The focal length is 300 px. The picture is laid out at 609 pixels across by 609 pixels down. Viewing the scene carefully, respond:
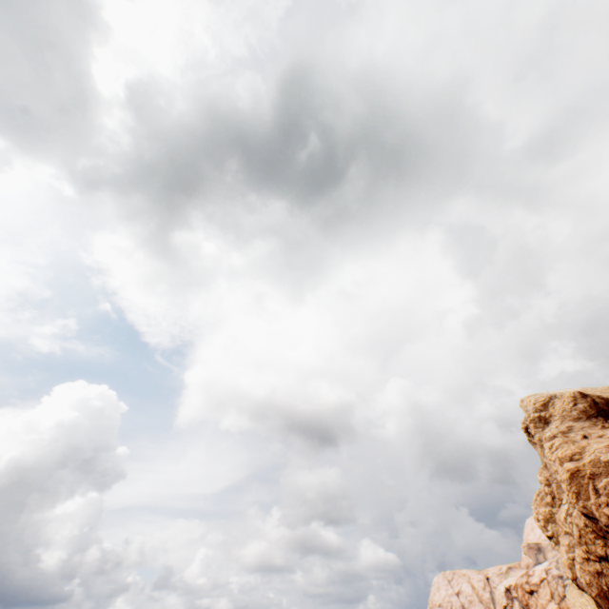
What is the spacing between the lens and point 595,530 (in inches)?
941

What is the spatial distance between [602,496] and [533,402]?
16798mm

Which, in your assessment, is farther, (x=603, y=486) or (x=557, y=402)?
(x=557, y=402)

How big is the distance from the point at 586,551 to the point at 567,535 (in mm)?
2778

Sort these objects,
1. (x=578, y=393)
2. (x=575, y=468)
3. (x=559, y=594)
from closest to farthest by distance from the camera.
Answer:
(x=575, y=468), (x=578, y=393), (x=559, y=594)

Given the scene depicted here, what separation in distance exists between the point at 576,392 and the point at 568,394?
0.84m

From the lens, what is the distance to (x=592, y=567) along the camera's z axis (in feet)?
78.3

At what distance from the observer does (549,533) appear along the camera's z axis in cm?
2912

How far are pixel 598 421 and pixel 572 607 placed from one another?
61695 millimetres

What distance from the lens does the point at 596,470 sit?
963 inches

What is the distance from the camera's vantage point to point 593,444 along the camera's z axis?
93.6 ft

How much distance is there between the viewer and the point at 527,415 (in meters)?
38.8

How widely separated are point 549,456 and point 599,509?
347 inches

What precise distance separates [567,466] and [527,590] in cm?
8729

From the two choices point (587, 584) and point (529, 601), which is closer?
point (587, 584)

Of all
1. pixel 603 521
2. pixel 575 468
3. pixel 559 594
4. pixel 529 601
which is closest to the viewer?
pixel 603 521

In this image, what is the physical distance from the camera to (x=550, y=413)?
3703cm

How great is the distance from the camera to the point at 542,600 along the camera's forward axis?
248 ft

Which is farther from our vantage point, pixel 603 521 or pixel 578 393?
pixel 578 393

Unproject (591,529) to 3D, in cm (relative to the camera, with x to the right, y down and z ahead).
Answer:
(2272, 1782, 2411)

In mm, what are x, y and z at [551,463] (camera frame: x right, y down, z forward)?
(25202, 16267, 31078)

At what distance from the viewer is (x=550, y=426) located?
3591cm

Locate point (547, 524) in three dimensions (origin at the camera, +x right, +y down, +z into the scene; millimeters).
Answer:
(23454, 21251, 29375)
